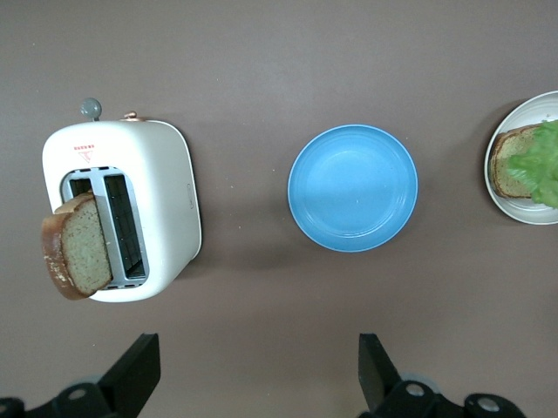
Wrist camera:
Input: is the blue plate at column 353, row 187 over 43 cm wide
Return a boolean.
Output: false
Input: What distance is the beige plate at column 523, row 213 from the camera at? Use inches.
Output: 20.7 in.
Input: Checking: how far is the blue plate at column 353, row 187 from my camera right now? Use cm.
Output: Roughly 53.5 cm.
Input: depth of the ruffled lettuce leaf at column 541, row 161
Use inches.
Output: Roughly 17.5 in from the viewpoint.
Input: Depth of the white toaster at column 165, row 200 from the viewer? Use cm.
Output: 41.4 cm or so.
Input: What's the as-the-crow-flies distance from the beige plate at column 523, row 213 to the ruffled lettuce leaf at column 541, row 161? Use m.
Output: Around 0.112 m.
